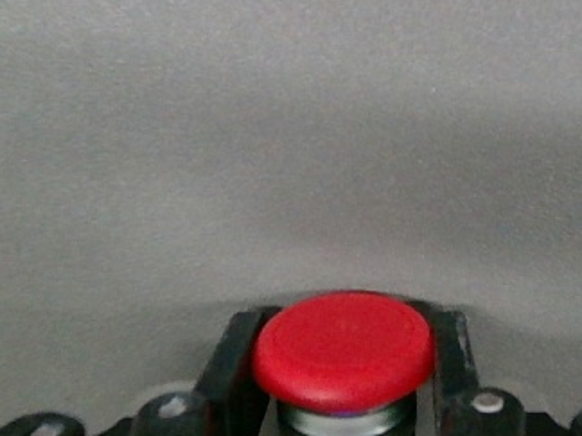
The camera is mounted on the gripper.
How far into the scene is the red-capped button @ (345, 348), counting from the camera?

From the lens, the red-capped button @ (345, 348) is about 14.0 cm away.

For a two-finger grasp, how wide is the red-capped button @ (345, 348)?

The real-world width of the red-capped button @ (345, 348) is close to 3.6 cm.

